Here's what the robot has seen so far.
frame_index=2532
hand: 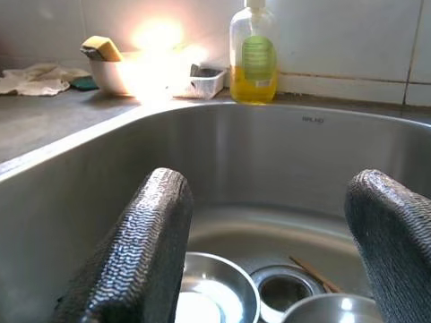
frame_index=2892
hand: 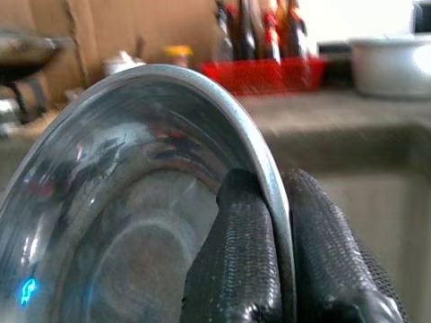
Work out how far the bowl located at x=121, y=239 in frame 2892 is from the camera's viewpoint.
170 mm
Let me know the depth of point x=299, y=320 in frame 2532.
344 mm
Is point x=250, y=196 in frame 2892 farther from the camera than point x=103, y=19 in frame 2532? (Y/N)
N
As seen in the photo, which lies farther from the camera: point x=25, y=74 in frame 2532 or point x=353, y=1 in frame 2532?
point x=25, y=74 in frame 2532
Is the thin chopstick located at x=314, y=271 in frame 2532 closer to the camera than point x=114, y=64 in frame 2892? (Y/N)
Y
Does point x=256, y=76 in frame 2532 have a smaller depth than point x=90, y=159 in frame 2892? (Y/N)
N
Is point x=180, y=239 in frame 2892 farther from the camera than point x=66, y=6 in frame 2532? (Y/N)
N
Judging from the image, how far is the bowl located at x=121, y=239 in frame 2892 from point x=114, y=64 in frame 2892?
882 mm
